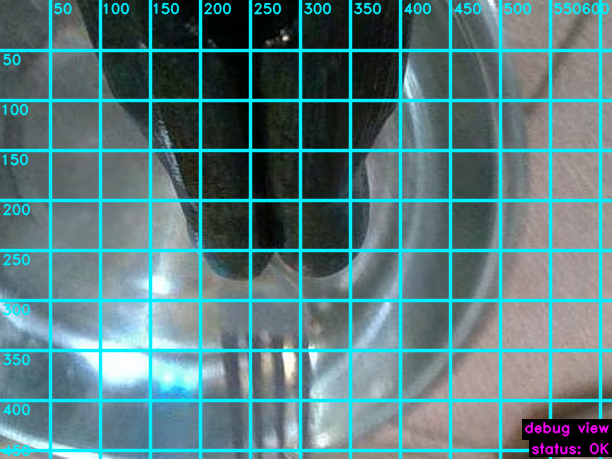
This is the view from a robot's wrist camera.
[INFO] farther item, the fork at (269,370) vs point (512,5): The fork at (269,370)
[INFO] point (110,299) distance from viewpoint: 17 centimetres
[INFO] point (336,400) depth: 15 centimetres
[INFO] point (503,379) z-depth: 17 centimetres
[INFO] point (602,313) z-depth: 16 centimetres
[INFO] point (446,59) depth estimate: 12 centimetres
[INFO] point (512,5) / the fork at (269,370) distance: 11 centimetres
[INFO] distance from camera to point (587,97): 13 centimetres
